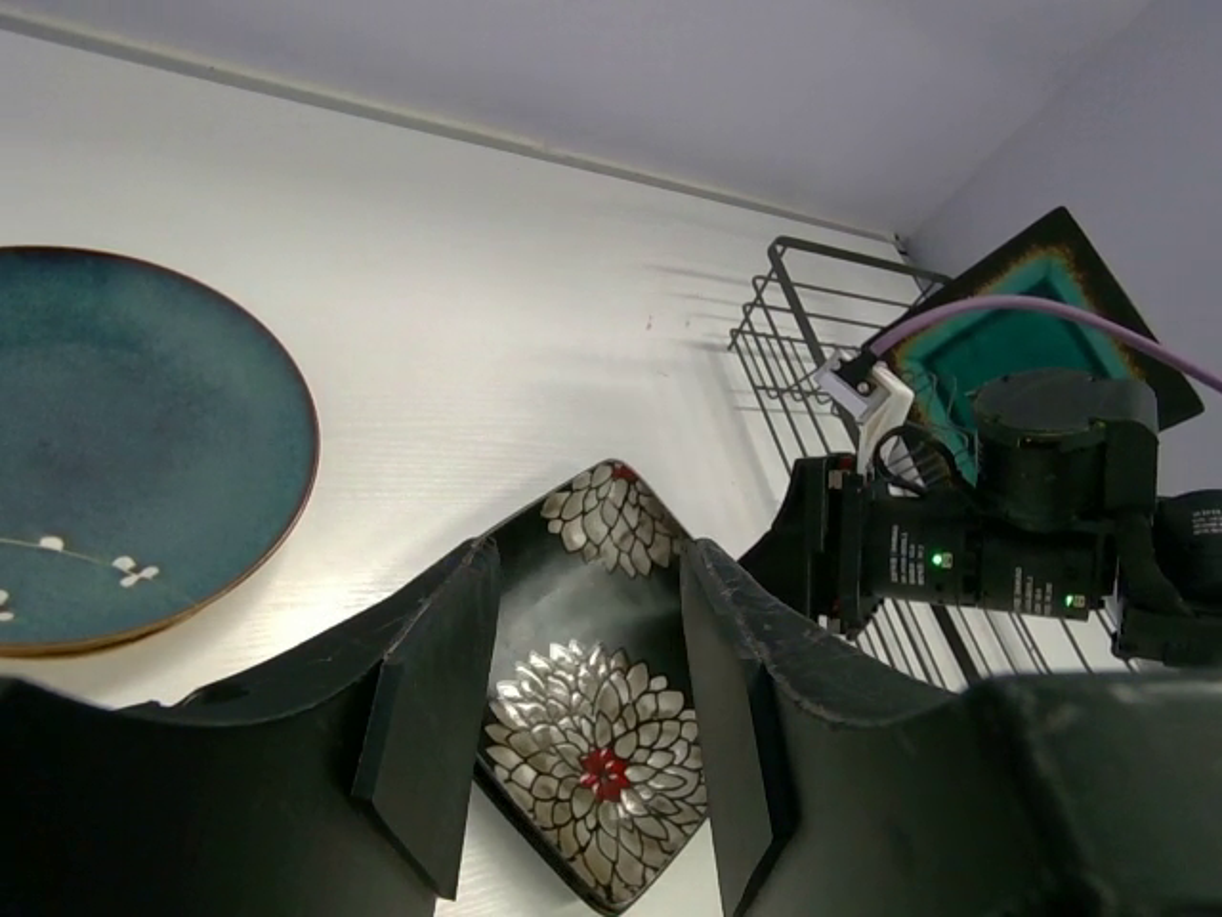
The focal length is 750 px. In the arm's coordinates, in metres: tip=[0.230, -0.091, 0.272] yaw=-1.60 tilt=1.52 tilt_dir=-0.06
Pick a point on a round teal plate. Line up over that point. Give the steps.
Round teal plate: pixel (159, 421)
Where the gripper would land: (345, 802)
Offset right in the picture ~ -0.129 m
Offset up in the picture ~ 0.162 m
Picture right, in the arm's axes = (cos(yaw), sin(yaw)) = (cos(-1.60), sin(-1.60)) = (-0.029, -1.000)
Picture up, in the arm's axes = (-sin(yaw), cos(yaw)) = (1.000, -0.029)
Move = offset right * picture right + offset up * picture up = -0.129 * (-0.029, -1.000) + 0.162 * (1.000, -0.029) = (0.166, 0.124) m
Goal = tip + move = (0.230, -0.091) + (0.166, 0.124) = (0.396, 0.033) m
Length of the move = sqrt(0.166**2 + 0.124**2) = 0.207 m
Lined up already (within 0.02 m)? 0.207 >= 0.02, so no
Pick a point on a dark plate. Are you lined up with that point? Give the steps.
Dark plate: pixel (592, 765)
Where the gripper would land: (345, 802)
Offset right in the picture ~ 0.122 m
Offset up in the picture ~ 0.030 m
Picture right, in the arm's axes = (cos(yaw), sin(yaw)) = (cos(-1.60), sin(-1.60)) = (-0.029, -1.000)
Picture up, in the arm's axes = (-sin(yaw), cos(yaw)) = (1.000, -0.029)
Move = offset right * picture right + offset up * picture up = 0.122 * (-0.029, -1.000) + 0.030 * (1.000, -0.029) = (0.026, -0.123) m
Goal = tip + move = (0.230, -0.091) + (0.026, -0.123) = (0.256, -0.214) m
Length of the move = sqrt(0.026**2 + (-0.123)**2) = 0.126 m
Lined up (within 0.02 m)? 0.126 >= 0.02, so no
